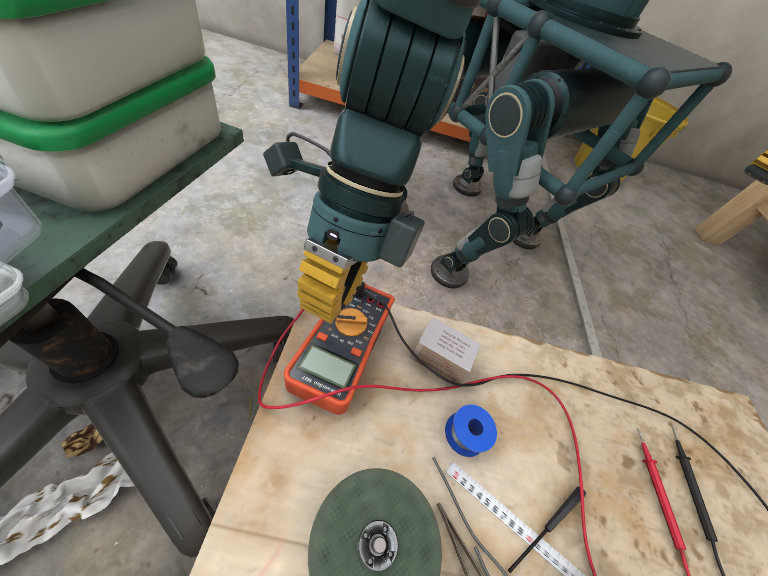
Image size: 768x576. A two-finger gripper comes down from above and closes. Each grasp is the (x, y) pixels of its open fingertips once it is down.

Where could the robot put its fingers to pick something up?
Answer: [[450, 404], [486, 463]]

